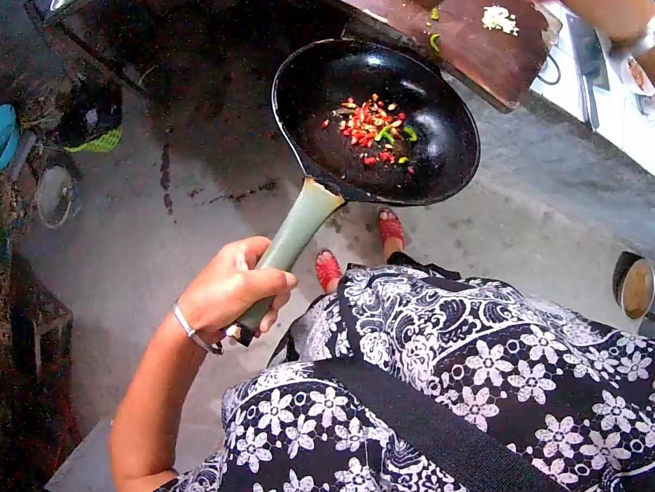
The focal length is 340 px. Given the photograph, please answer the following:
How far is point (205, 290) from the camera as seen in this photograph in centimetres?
26.2

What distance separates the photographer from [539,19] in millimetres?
452

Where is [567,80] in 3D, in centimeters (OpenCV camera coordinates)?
(46.6, -35.4, 49.6)

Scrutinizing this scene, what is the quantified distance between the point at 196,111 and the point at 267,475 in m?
1.43

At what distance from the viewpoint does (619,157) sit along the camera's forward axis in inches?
21.41

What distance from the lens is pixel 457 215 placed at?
4.318 ft

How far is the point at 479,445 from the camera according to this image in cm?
13.6

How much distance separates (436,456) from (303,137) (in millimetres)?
488

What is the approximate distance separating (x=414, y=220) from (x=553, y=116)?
826 millimetres

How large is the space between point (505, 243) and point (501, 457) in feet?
4.60

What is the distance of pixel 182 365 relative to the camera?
0.25m

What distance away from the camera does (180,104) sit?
4.288ft

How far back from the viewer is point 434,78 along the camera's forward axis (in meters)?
0.53

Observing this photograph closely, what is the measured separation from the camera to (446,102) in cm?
53.0

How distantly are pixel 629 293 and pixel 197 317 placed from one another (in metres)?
1.94

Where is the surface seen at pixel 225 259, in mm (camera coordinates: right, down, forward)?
(-89, 11, 285)

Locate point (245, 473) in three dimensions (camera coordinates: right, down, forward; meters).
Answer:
(-0.054, 0.127, 0.157)
